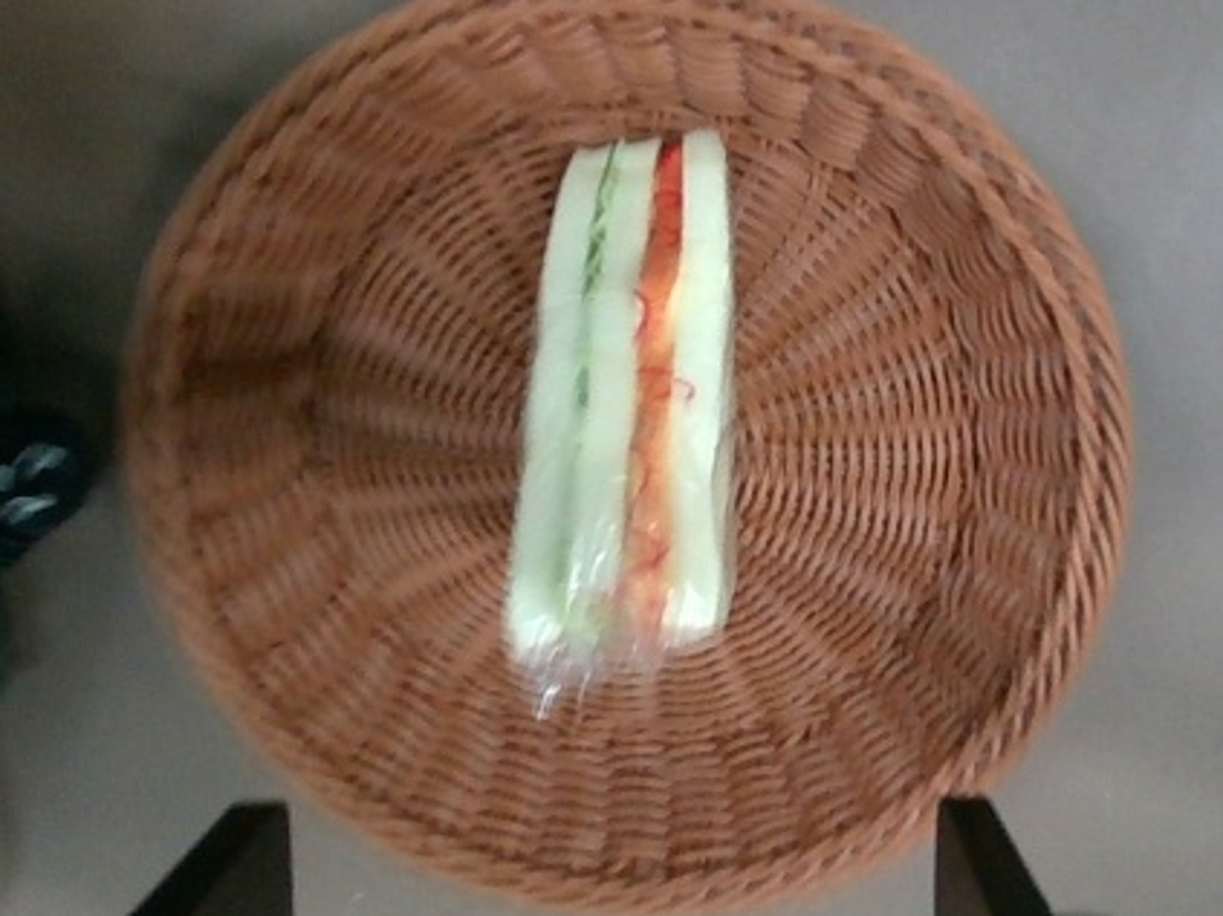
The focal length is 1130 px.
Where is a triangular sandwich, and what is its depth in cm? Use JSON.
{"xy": [623, 403], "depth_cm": 27.4}
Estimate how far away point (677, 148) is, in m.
0.313
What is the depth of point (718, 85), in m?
0.321
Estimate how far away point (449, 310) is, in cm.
35.0
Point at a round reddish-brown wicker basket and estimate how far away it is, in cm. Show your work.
Position in the image: (1010, 391)
Endpoints: (256, 735), (1005, 136)
Span in the image = sqrt((1005 - 256)^2 + (735 - 136)^2) = 959 px
Physical span ≈ 28.2 cm
Distance = focal length * physical span / span in the image = 1130 * 28.2 / 959 = 33.2 cm
